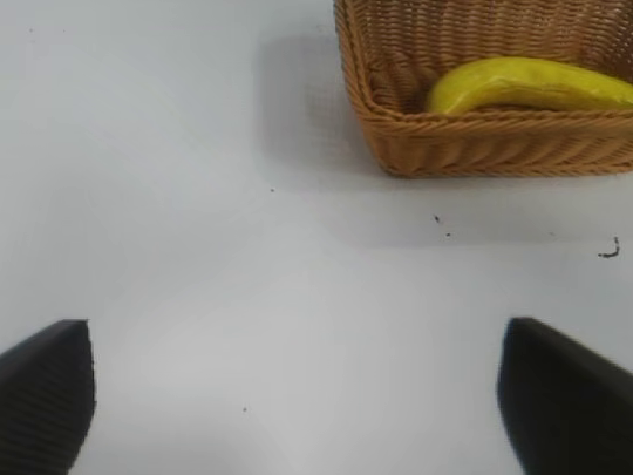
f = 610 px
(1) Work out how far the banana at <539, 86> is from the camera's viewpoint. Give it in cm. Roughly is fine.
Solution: 48 cm.
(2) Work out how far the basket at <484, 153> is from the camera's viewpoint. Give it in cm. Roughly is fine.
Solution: 44 cm.
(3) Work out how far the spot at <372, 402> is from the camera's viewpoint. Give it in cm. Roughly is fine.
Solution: 37 cm.
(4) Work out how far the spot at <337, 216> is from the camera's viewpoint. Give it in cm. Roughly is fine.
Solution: 46 cm.
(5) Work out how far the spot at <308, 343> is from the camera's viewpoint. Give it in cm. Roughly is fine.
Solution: 39 cm.
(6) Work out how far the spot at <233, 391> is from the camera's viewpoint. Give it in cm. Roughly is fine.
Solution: 37 cm.
